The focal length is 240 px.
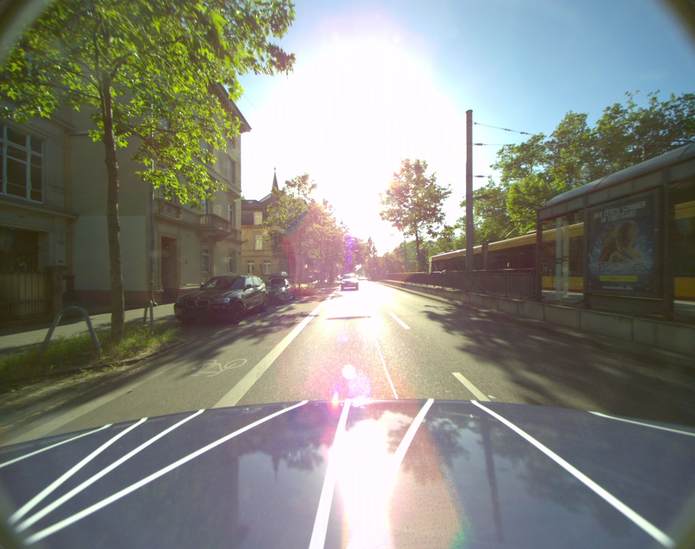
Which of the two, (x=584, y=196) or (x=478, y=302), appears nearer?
(x=584, y=196)

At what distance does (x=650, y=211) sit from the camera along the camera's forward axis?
4.20 metres

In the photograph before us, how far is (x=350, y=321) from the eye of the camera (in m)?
8.84

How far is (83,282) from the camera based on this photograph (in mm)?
11646

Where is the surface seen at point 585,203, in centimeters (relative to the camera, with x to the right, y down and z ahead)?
(524, -162, 541)

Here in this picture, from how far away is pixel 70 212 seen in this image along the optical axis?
11582 mm

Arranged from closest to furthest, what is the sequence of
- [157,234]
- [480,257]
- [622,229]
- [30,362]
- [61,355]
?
[30,362] → [61,355] → [622,229] → [157,234] → [480,257]

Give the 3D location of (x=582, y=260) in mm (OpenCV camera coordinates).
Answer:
(5146, -374, 5375)

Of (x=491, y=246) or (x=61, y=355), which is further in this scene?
(x=491, y=246)

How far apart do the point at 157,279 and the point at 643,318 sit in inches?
660

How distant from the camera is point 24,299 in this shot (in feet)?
24.6

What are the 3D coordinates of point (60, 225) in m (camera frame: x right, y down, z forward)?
(-13.13, -2.34, 11.11)

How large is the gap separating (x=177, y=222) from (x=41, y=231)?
193 inches

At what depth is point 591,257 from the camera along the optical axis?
5.23 m

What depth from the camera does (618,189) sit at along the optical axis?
15.5ft

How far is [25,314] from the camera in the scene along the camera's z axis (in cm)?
749

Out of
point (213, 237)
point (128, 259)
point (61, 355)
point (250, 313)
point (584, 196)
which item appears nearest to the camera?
point (61, 355)

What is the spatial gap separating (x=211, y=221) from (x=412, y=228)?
1538 cm

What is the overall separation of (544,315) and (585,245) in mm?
1957

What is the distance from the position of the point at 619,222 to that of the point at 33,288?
15.5 meters

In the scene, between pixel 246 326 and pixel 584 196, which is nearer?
pixel 584 196

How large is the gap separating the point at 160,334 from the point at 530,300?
10.0 metres

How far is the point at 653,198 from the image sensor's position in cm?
417
